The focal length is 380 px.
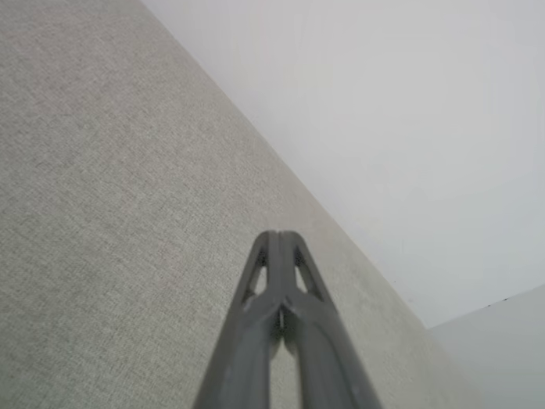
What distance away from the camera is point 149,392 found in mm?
185

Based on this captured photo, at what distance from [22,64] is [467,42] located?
560mm

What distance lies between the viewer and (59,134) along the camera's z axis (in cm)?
21.4

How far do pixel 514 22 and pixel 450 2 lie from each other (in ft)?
0.324

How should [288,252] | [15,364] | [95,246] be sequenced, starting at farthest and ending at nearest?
[95,246] > [15,364] > [288,252]

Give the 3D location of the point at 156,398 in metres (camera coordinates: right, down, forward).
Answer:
(-0.055, 0.091, 0.186)

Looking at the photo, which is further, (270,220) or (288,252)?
(270,220)

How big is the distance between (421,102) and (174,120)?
43.8 centimetres

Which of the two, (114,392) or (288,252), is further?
(114,392)

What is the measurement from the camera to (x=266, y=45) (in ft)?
1.866

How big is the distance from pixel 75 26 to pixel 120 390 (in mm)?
250

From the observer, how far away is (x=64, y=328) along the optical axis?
0.169 metres

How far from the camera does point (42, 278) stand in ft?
0.564

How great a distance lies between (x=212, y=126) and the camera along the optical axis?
354mm

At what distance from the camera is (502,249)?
747mm

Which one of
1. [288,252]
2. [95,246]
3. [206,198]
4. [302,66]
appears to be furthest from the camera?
[302,66]

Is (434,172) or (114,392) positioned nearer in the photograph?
(114,392)

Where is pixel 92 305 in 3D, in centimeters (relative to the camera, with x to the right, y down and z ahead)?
(-8.4, 4.7, 18.2)

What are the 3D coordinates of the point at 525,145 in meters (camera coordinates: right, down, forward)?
(0.420, -0.097, 0.625)

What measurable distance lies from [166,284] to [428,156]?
0.555 metres

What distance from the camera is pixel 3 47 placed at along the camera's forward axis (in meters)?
0.217

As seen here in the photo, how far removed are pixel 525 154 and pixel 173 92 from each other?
593 mm

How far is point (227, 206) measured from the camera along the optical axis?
0.984 feet
